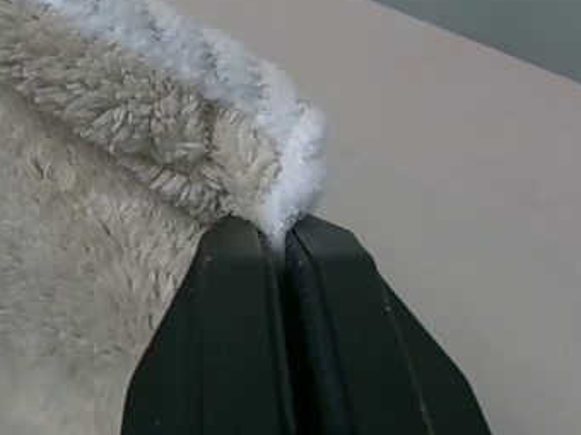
Input: As seen in the photo, which lies farther from the camera: the point at <180, 313> or the point at <86, 253>? Return JSON.
Output: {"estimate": "point at <86, 253>"}
Input: Let me know the depth of the point at <94, 77>. In centimeters, please. Return JSON.
Output: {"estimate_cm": 9.4}
Input: What distance separates the point at <11, 246> from the camera? In centimeters, please. Return JSON.
Output: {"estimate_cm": 11.8}
